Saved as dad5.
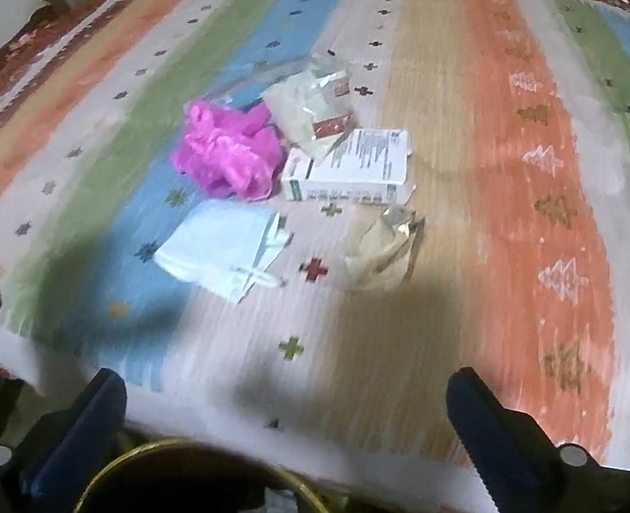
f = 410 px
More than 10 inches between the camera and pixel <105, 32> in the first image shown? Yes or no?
yes
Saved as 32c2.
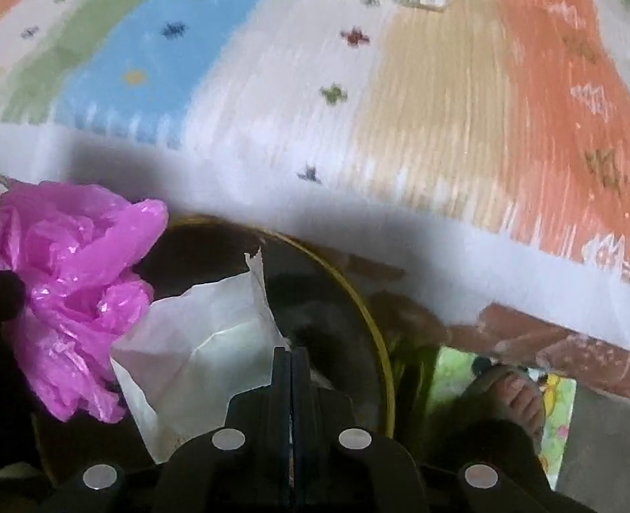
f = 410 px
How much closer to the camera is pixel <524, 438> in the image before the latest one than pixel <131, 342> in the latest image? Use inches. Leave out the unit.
2.3
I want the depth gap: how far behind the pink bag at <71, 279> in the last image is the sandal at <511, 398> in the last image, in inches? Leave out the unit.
11.3
